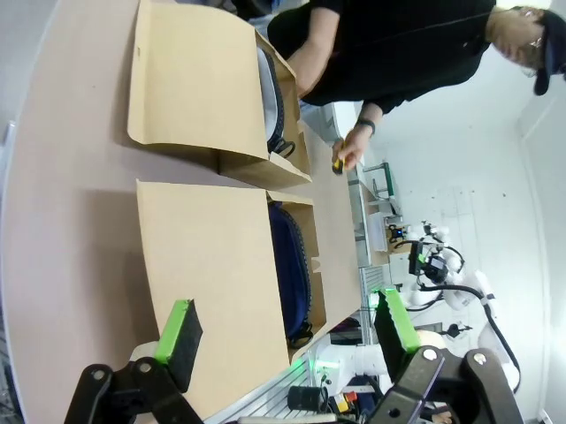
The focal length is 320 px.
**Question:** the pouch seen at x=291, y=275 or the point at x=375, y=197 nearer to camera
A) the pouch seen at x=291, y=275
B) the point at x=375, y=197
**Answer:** A) the pouch seen at x=291, y=275

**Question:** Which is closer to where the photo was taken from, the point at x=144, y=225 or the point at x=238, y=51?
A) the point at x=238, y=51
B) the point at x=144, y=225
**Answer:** B) the point at x=144, y=225

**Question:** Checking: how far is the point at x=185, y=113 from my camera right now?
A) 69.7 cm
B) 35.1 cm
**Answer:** B) 35.1 cm

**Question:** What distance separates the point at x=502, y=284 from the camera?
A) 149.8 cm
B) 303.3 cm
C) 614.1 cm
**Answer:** B) 303.3 cm

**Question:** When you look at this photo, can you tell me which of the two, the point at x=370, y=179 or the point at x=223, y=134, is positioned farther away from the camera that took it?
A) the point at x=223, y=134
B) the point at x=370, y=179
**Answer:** B) the point at x=370, y=179

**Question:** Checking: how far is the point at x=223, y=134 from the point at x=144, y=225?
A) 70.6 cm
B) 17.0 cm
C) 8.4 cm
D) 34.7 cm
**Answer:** B) 17.0 cm

